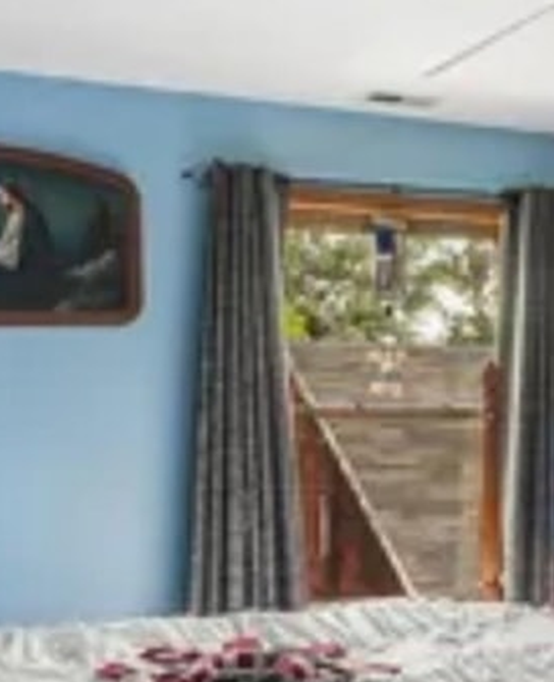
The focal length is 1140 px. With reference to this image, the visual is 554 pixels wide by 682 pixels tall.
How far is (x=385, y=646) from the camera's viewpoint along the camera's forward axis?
2702 millimetres

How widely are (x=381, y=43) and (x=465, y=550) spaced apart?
198cm

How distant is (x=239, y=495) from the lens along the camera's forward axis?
12.4 feet

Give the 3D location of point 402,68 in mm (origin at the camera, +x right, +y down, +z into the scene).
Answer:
(391, -848, 3634)

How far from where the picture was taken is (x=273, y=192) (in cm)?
394

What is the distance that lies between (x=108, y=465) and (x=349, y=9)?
1.63 metres

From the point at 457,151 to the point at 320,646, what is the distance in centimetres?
230

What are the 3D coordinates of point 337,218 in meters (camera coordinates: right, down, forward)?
(0.22, -0.45, 4.25)

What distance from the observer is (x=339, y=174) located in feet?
13.6

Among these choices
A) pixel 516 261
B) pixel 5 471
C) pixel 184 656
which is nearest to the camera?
pixel 184 656

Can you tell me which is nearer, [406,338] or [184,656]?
[184,656]

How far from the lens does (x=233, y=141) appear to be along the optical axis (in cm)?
401

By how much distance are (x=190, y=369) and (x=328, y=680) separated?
5.76ft

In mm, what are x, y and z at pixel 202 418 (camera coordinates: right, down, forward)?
(-249, 261, 3794)

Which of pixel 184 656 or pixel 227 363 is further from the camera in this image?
pixel 227 363

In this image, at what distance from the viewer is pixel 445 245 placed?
4.44 m

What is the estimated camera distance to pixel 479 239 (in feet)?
14.7

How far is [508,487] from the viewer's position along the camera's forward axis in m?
4.21

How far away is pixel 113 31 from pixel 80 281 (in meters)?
0.84

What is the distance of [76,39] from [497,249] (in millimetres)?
1843

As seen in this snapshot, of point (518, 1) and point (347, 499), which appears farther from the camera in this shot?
point (347, 499)

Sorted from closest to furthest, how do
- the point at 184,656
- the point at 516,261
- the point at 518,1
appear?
the point at 184,656, the point at 518,1, the point at 516,261

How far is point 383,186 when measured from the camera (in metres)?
4.24
